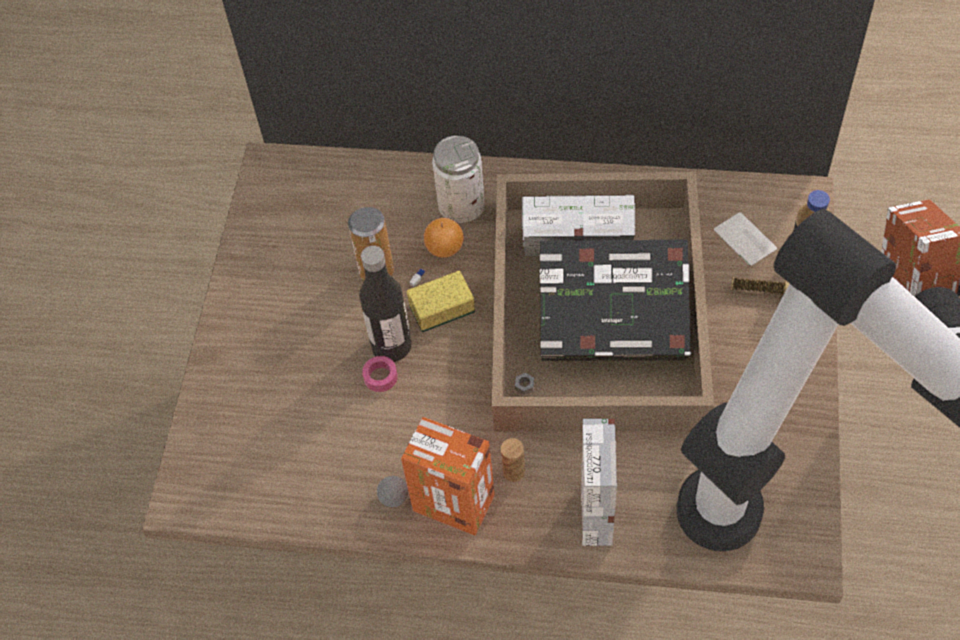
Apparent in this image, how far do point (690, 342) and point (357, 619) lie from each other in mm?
971

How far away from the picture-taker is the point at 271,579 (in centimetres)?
260.0

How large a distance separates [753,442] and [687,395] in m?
0.32

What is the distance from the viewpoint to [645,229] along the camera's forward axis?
2055mm

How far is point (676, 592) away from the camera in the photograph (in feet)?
8.34

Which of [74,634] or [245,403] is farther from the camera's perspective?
[74,634]

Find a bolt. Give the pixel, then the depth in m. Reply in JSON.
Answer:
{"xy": [759, 285], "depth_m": 1.967}

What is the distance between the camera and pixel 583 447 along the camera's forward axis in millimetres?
1658

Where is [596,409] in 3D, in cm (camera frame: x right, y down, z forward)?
(15.9, 12.2, 182.4)

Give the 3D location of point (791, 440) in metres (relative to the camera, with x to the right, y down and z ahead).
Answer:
(0.432, 0.167, 1.855)

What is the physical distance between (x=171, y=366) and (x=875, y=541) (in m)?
1.49

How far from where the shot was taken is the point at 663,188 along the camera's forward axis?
2.03 m

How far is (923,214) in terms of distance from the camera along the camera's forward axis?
1.71 metres

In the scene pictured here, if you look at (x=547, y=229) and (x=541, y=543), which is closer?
(x=541, y=543)

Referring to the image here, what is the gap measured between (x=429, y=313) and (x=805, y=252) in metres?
0.69

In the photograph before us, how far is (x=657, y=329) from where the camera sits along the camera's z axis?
73.73 inches

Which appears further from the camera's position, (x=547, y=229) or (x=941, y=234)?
(x=547, y=229)

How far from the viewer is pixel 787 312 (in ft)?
4.79

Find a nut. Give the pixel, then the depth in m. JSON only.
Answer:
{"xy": [523, 379], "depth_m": 1.919}
